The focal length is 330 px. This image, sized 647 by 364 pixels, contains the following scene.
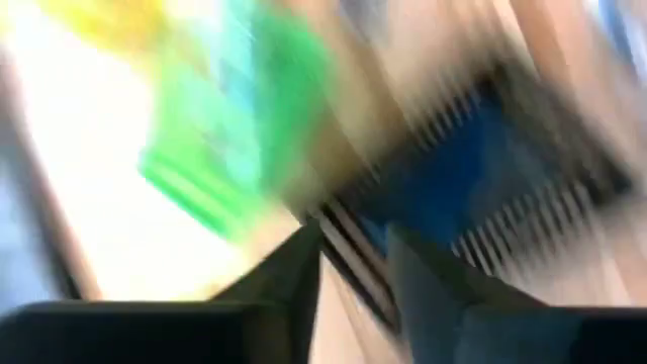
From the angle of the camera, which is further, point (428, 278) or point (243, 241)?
point (243, 241)

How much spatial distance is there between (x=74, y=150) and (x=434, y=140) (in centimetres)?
39.1

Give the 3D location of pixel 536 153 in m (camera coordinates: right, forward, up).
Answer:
(0.142, 0.219, 0.022)

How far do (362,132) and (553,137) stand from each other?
13.0 centimetres

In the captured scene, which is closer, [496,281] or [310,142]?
[496,281]

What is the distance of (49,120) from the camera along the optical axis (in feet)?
1.25

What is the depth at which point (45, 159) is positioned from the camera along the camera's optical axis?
0.39 metres

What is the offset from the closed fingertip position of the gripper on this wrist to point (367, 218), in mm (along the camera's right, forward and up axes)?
(23, 148, -8)

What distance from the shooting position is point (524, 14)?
217 millimetres

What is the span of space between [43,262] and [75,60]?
24.4 centimetres

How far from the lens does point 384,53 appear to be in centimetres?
24.9

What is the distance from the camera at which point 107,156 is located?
1.166ft

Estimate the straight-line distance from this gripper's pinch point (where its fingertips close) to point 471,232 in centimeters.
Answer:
15.7

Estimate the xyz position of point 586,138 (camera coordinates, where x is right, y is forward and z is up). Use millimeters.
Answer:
(169, 209, 30)

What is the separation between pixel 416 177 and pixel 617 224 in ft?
0.42

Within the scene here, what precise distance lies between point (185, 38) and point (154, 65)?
0.150 feet

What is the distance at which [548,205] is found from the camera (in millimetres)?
219

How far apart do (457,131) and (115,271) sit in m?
0.38

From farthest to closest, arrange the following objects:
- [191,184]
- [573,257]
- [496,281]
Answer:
[191,184] → [573,257] → [496,281]

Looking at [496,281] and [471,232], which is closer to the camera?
[496,281]

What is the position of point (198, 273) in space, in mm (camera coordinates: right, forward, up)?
(-127, 326, -88)

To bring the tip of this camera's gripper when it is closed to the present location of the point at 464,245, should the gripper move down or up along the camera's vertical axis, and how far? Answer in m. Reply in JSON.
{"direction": "down", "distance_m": 0.024}

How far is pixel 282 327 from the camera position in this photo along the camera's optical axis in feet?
0.17

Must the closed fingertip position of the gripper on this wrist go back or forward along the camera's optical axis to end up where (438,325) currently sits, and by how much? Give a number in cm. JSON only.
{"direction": "back", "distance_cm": 4.1}

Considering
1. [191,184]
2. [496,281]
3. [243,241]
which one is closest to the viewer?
[496,281]

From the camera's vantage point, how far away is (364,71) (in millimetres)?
255

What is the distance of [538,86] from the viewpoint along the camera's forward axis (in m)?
0.22
